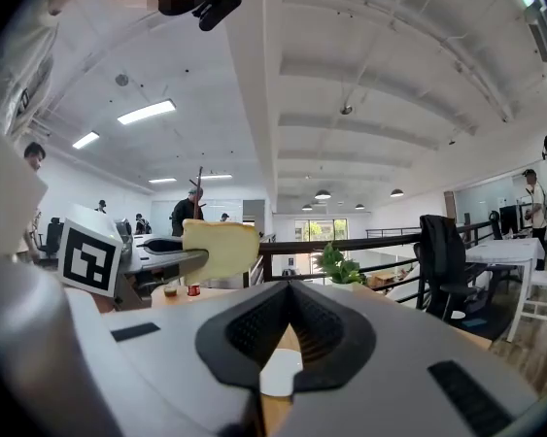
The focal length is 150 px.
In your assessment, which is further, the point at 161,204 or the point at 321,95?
the point at 161,204

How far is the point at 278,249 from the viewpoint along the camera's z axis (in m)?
0.956

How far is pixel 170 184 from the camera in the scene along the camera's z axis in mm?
5618

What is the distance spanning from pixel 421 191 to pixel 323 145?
4386 millimetres

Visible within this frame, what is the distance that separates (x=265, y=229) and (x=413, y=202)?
20.373ft

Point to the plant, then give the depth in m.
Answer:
[337, 264], 0.634 m

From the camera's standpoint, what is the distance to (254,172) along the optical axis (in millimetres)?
5612

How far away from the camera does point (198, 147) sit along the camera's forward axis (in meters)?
4.136

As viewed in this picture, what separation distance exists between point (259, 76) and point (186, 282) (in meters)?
1.218

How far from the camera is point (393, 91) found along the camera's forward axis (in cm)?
161.6

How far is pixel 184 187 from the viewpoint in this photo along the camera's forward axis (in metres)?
5.674

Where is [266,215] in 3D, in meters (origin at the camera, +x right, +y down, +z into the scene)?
(-0.264, -0.129, 5.669)

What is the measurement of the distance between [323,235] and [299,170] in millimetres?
3391

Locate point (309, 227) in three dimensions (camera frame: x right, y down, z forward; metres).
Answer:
(1.729, 0.457, 6.941)

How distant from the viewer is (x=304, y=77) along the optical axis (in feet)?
5.751

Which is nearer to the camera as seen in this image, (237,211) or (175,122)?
(175,122)

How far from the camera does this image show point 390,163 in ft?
14.276

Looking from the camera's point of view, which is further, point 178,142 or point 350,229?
point 350,229

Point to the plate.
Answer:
(278,373)
